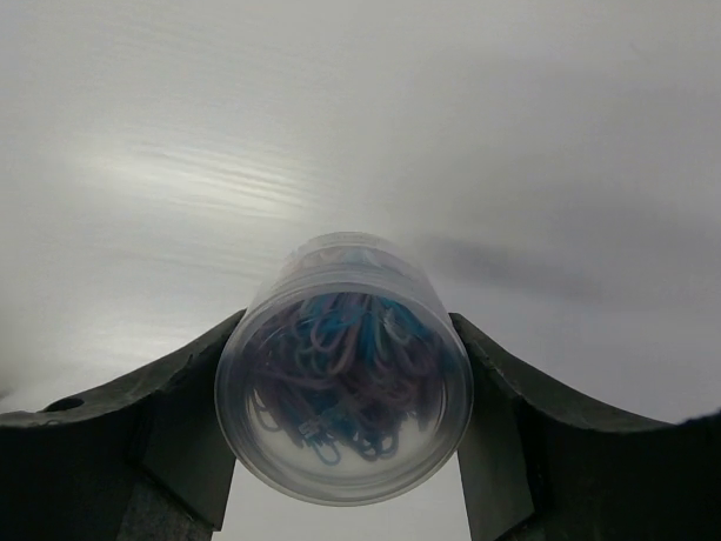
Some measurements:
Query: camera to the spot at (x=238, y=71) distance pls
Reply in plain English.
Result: It's 0.223 metres away.
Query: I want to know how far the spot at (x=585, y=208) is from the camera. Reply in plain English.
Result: It's 0.224 metres away.
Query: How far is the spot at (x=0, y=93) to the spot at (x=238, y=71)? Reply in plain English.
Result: The distance is about 0.122 metres.
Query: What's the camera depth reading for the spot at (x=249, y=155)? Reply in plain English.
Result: 0.229 metres.
